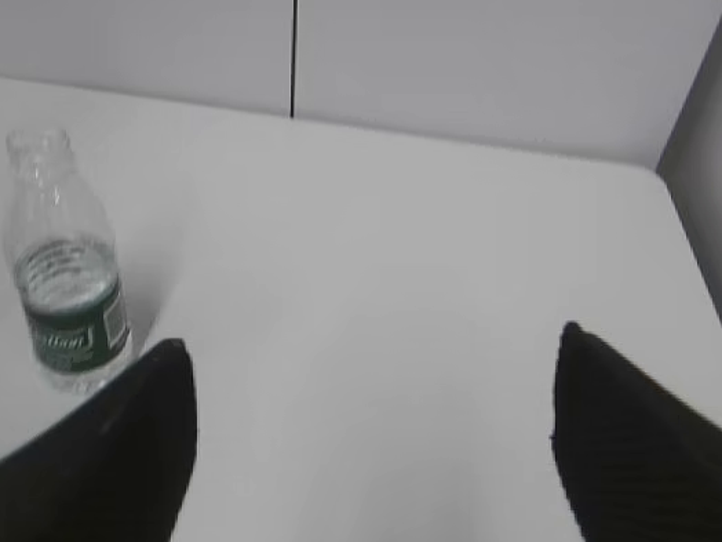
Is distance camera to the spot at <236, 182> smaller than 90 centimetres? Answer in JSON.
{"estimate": true}

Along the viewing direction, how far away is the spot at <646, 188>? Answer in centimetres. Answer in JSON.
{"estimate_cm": 70.7}

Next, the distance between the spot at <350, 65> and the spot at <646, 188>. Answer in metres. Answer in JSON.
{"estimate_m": 0.339}

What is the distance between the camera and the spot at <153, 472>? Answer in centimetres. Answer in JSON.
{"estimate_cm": 10.2}

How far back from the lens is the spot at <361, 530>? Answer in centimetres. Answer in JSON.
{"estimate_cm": 41.7}

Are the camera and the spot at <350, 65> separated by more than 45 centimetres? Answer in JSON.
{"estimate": true}

